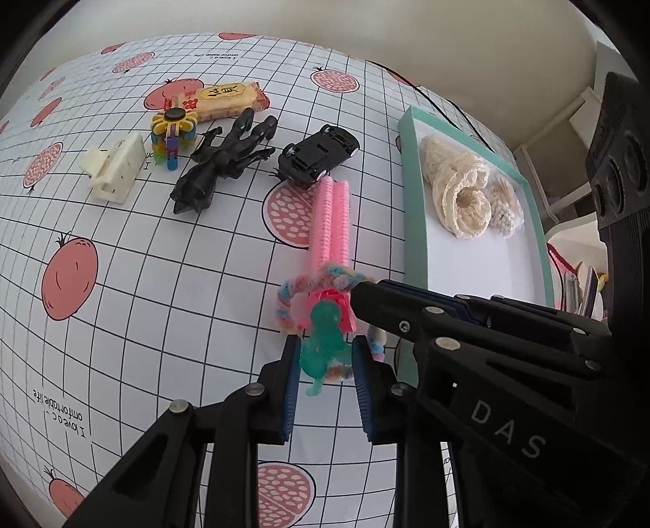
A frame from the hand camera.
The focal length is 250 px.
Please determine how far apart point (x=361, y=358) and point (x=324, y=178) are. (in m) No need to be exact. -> 0.13 metres.
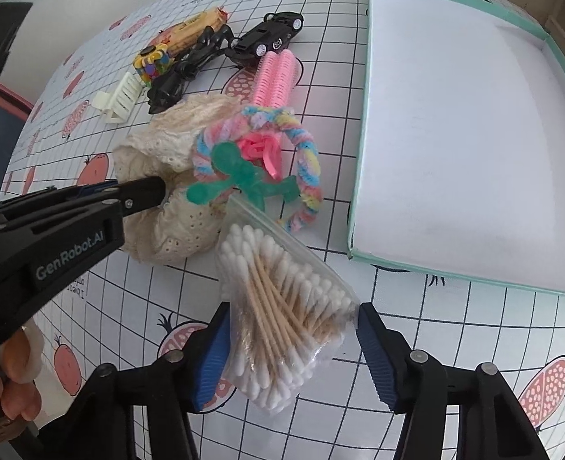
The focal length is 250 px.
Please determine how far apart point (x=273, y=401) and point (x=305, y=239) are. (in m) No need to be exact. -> 0.10 metres.
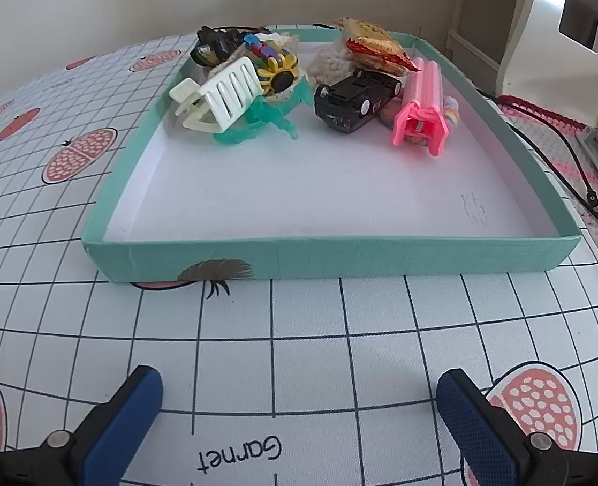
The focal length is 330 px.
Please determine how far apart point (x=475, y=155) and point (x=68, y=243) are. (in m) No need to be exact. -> 0.26 metres.
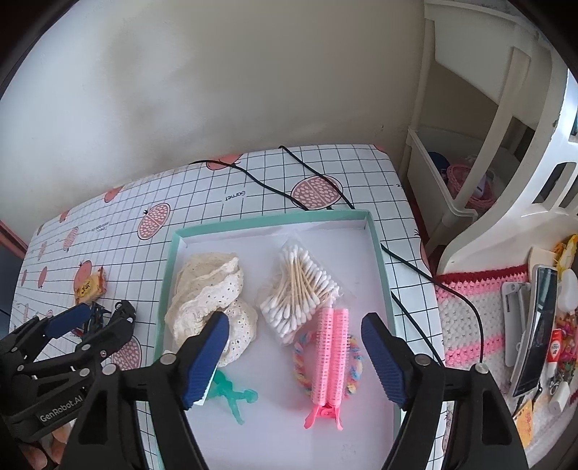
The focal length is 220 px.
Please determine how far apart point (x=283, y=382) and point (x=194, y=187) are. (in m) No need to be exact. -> 0.31 metres.
